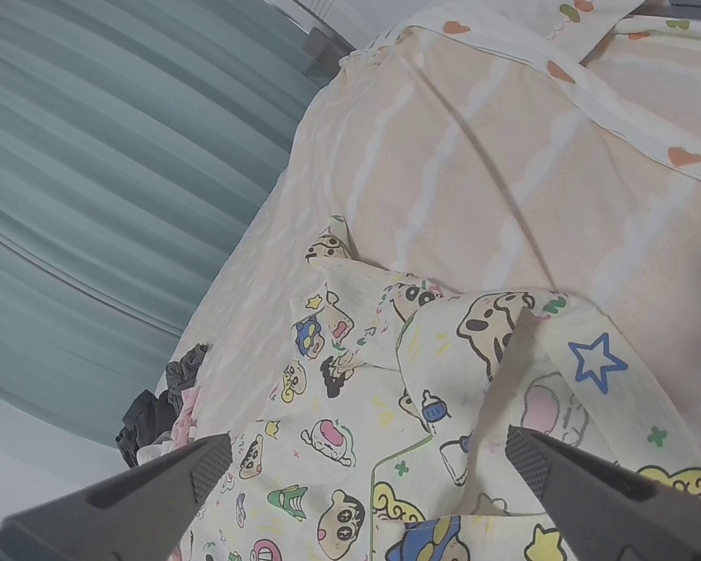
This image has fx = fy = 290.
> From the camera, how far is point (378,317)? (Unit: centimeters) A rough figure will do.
21 cm.
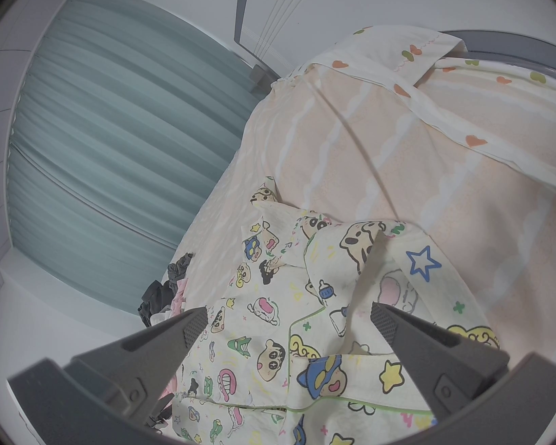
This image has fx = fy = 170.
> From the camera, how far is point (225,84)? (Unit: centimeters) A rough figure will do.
113 cm.
